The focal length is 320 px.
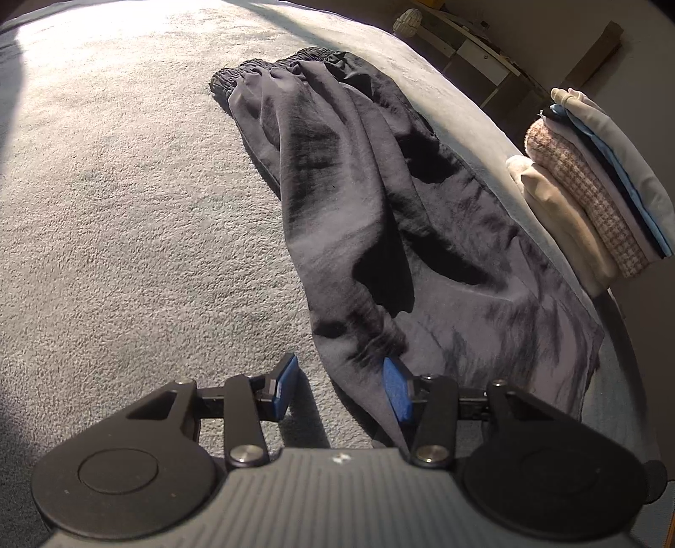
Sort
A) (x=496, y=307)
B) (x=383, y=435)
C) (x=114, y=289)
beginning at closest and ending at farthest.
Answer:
(x=114, y=289) → (x=383, y=435) → (x=496, y=307)

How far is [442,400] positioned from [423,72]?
2.687 feet

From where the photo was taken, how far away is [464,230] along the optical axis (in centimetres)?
30.1

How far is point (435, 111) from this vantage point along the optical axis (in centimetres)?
47.1

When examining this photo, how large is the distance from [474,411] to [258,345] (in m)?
0.12

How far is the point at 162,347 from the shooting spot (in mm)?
137

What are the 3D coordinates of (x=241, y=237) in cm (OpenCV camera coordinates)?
(-6.1, -3.1, 18.8)

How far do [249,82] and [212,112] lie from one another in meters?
0.04

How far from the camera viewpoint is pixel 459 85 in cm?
120.3

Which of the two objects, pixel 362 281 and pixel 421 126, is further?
pixel 421 126

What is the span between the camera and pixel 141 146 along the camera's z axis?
7.23 inches

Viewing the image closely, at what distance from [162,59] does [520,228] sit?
1.569 feet

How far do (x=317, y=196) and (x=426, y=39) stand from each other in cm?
160.1

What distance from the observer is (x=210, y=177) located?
19.9 cm

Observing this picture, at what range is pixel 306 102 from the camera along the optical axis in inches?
8.29

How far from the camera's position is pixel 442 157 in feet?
1.03

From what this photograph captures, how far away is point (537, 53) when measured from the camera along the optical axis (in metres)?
1.08

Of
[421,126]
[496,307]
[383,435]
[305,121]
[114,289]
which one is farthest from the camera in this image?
[421,126]

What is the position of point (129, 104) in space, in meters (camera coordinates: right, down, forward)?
(-0.186, -0.162, 0.198)

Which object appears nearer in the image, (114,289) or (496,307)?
(114,289)

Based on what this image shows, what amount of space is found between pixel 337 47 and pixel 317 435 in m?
0.61

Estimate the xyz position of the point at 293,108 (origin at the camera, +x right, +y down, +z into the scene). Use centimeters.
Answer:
(-3.3, -12.7, 19.7)
